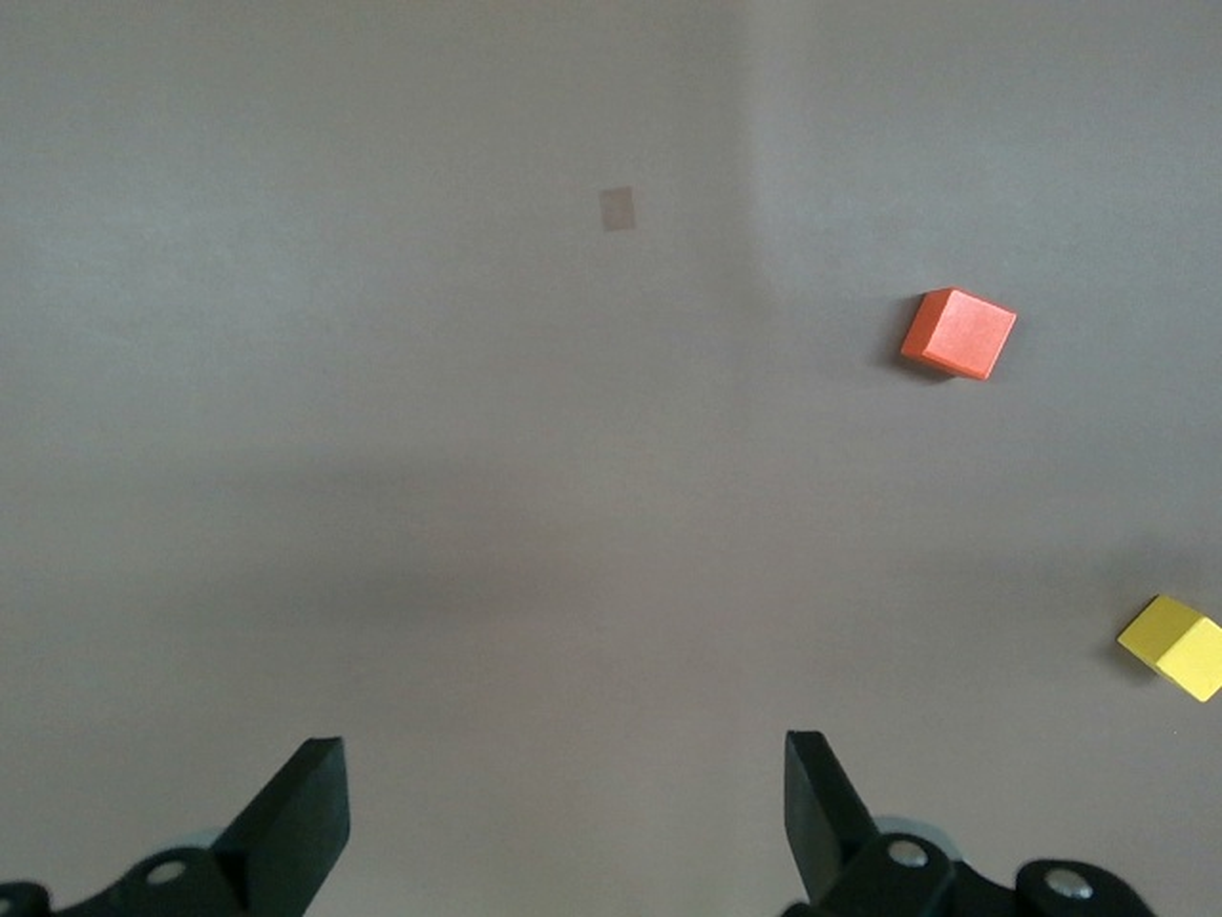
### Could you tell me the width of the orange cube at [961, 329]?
approx. 5.9 cm

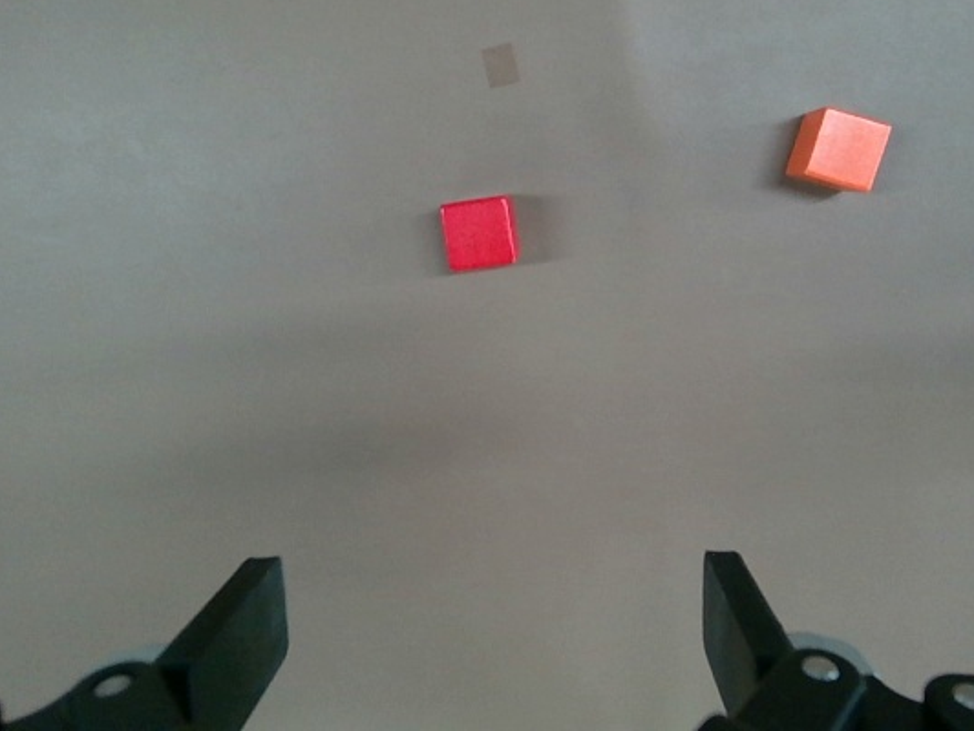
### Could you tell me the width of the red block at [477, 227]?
approx. 5.0 cm

